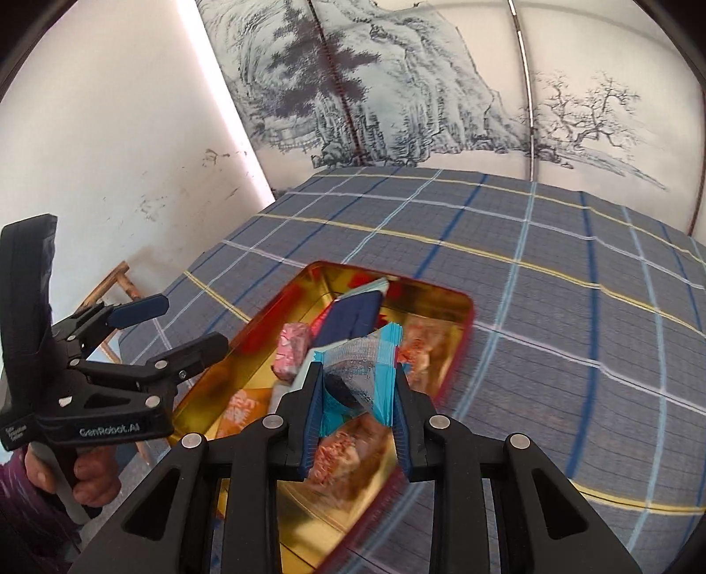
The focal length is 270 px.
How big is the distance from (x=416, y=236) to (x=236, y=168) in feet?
3.22

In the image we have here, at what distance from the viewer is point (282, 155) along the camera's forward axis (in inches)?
35.21

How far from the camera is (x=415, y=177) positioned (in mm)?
528

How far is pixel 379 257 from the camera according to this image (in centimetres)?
35.1

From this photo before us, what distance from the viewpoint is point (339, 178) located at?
0.64 m

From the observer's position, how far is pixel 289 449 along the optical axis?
67 mm

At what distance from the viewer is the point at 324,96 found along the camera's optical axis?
0.64m

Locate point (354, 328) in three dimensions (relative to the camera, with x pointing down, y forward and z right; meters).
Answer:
(0.023, 0.211, 0.000)

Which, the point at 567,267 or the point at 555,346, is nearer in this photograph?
the point at 555,346

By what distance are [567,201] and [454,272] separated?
30.4 cm

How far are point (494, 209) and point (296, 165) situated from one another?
0.77 meters

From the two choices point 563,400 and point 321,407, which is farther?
point 563,400

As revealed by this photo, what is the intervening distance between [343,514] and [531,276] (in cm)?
29.5

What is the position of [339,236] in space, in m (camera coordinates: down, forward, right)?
(-0.098, 0.416, -0.023)

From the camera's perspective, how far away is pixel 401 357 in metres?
0.21

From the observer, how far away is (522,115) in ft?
1.40

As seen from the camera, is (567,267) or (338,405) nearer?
(338,405)
